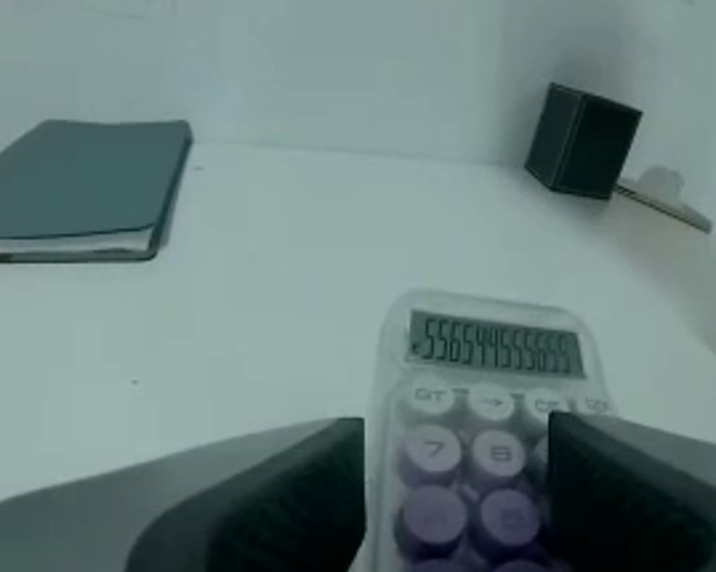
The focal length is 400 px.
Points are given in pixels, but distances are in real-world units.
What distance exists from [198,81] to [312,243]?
222 millimetres

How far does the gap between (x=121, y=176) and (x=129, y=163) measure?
0.025 meters

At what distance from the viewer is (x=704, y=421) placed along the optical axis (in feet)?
0.468

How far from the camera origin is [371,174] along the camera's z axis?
15.47 inches

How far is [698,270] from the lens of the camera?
1.013 feet

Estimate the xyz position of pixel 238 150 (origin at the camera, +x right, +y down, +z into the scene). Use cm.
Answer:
(-12.4, -13.3, 39.7)

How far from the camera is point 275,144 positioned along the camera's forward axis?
0.413 metres

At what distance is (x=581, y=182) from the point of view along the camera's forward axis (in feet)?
1.359

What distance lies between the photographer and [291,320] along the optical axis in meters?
0.217

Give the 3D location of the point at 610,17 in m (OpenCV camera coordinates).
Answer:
(0.319, -0.355, 0.384)

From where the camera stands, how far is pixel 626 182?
1.591 feet

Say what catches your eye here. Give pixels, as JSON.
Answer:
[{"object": "calculator", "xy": [485, 379]}]

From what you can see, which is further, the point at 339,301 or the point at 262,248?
the point at 262,248

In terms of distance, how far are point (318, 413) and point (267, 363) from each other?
1.45 inches

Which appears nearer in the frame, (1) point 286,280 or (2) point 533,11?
(1) point 286,280

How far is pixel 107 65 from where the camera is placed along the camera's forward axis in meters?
0.334

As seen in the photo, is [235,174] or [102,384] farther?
[235,174]

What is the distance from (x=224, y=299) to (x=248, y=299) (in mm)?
13
